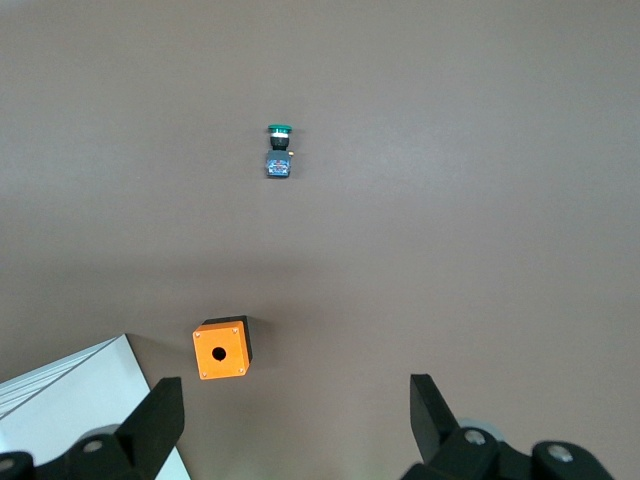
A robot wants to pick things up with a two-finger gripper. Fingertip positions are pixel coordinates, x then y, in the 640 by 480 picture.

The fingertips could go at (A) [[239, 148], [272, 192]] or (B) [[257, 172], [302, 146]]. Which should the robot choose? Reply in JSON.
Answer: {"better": "B", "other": "misses"}

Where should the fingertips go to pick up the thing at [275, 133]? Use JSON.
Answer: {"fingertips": [[263, 151], [299, 152]]}

